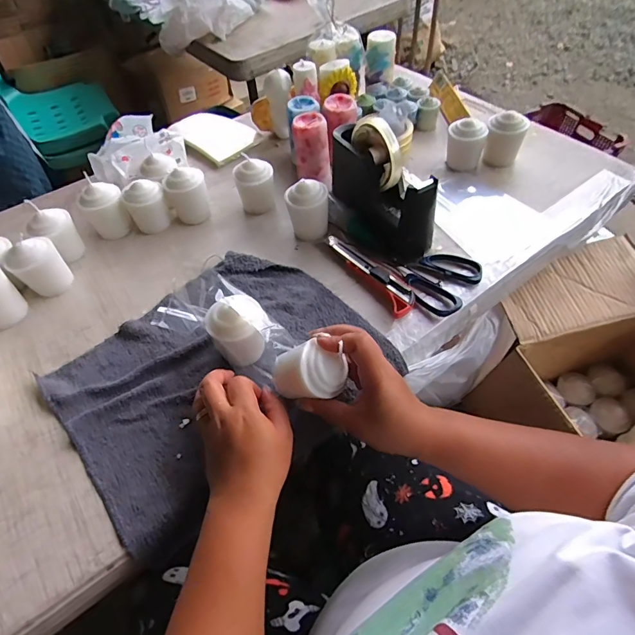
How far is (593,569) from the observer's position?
0.21 metres

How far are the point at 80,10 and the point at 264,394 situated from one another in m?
1.92

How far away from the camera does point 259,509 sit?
13.20 inches

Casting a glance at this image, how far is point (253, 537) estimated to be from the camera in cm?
32.7

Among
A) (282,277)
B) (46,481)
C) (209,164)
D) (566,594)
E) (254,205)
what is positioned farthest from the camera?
(209,164)

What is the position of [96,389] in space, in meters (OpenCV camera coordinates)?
(-0.235, 0.076, 0.445)

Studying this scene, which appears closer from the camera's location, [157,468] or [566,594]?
[566,594]

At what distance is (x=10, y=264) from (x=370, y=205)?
17.93 inches

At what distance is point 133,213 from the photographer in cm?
59.1

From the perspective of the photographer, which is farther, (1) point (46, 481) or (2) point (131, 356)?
(2) point (131, 356)

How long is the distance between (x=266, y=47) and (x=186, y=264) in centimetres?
74.6

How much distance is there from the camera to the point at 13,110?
1.50 meters

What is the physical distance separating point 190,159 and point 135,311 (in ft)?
1.03

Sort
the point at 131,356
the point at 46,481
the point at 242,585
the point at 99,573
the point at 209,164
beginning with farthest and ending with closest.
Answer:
1. the point at 209,164
2. the point at 131,356
3. the point at 46,481
4. the point at 99,573
5. the point at 242,585

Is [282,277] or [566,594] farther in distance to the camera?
[282,277]

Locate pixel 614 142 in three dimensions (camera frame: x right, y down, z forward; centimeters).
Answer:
(105.8, -62.5, 149.4)

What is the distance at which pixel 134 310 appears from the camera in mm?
524

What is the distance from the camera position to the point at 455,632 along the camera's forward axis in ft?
0.71

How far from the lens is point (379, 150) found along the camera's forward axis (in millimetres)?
517

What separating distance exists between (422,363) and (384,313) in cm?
7.1

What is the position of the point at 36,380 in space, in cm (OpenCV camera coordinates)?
(-30.8, 6.9, 46.0)

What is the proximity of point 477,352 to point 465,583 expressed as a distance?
351 millimetres

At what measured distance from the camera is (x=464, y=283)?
507 mm
